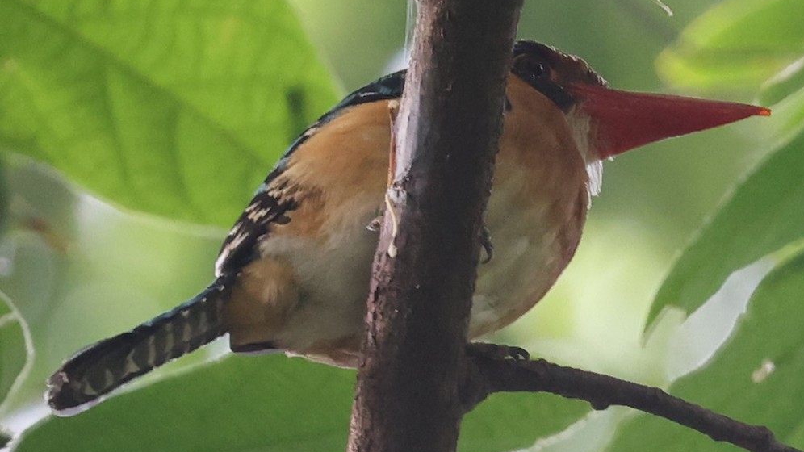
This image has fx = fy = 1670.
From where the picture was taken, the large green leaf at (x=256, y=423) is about 45 cm away.
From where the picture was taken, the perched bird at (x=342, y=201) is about 43 cm away.
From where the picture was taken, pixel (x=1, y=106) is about 47 cm away.
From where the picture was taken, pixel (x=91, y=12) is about 47 cm away.
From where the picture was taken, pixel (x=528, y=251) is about 44 cm away.
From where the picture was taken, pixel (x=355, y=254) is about 43 cm away.
